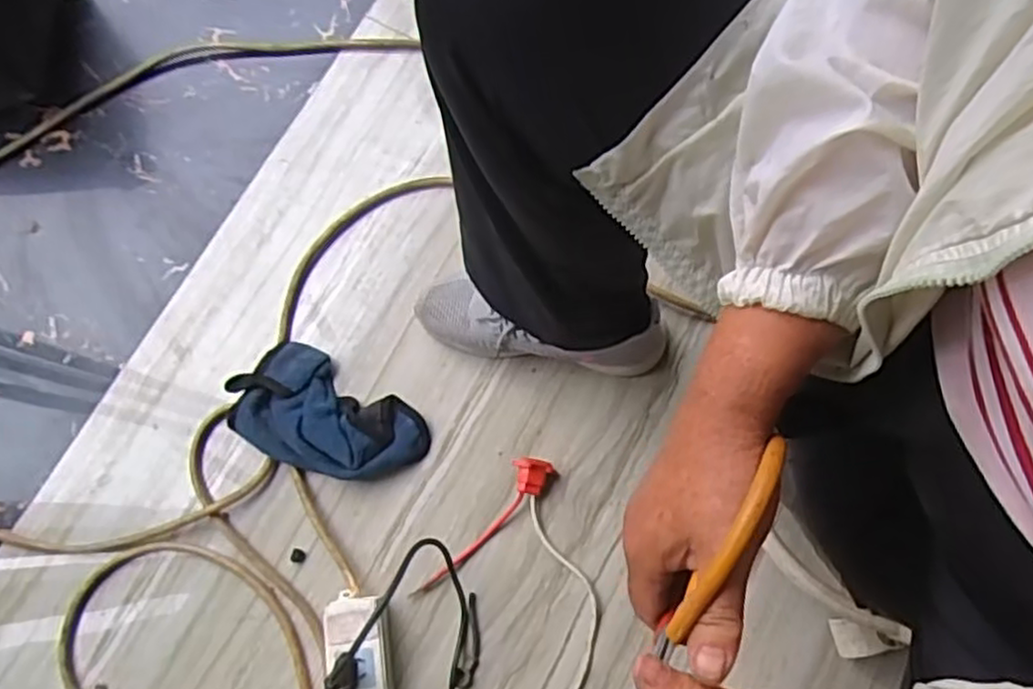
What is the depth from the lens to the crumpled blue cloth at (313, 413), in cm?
71.7
